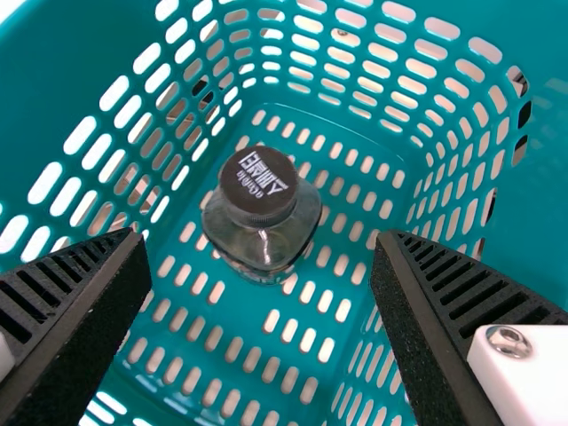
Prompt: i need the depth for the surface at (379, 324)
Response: approx. 25.2 centimeters

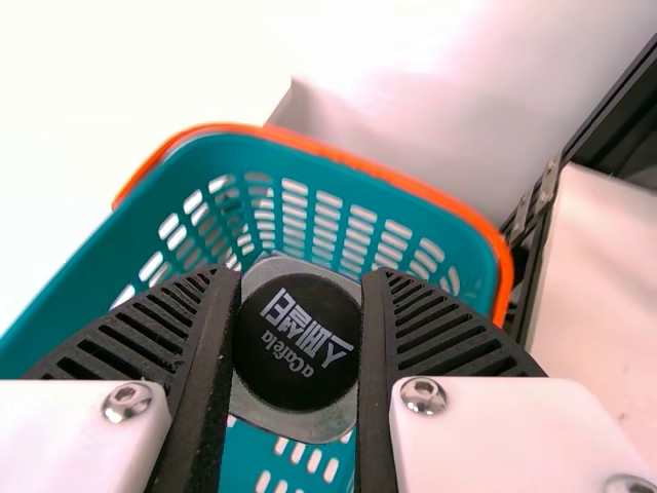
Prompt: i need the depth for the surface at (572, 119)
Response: approx. 53.5 centimeters

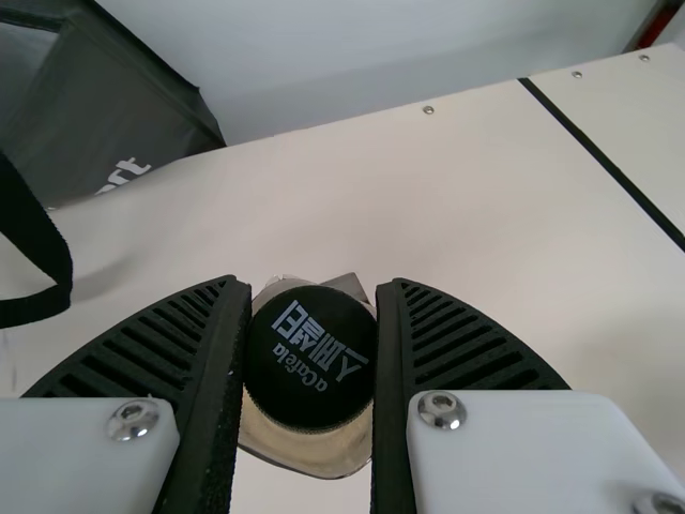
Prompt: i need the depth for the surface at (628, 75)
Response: approx. 62.3 centimeters

